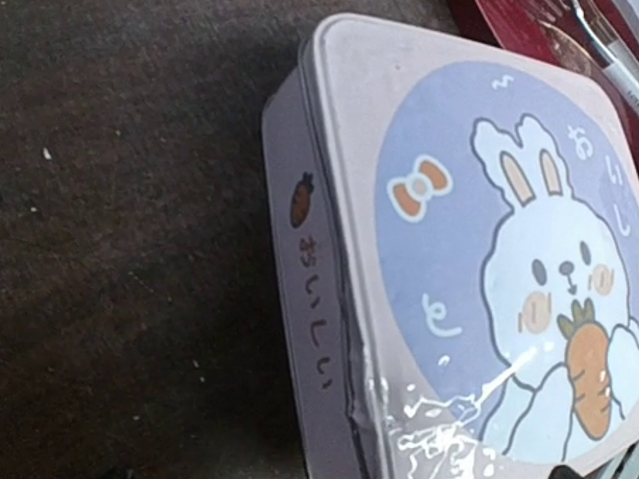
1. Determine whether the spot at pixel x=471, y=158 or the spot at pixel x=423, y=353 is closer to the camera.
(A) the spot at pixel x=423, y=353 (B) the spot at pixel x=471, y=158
A
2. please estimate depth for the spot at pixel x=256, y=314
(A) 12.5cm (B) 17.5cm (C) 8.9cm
B
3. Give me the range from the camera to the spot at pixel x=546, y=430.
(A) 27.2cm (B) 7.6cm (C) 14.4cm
C
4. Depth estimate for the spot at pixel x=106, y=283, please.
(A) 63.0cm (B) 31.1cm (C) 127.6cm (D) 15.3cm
D
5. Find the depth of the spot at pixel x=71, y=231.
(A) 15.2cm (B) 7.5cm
A
